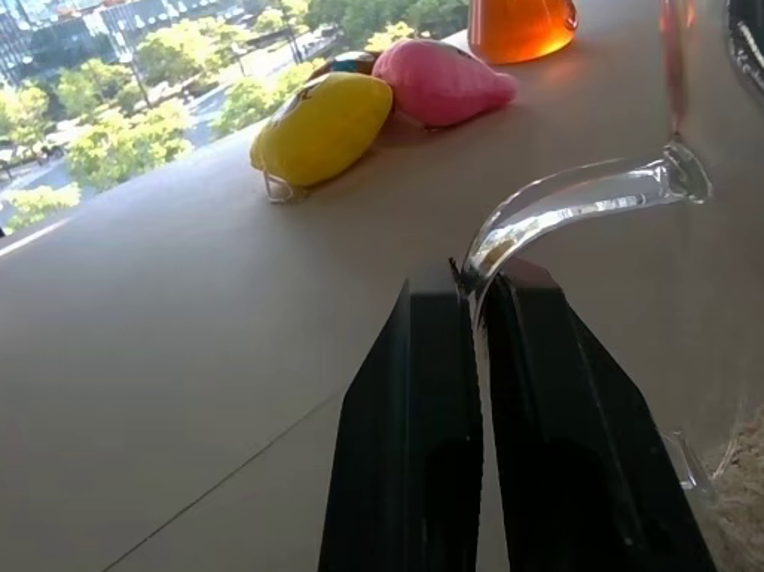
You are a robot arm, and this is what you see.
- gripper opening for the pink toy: 5.3 centimetres
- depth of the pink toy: 38.9 centimetres
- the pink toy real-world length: 8.2 centimetres
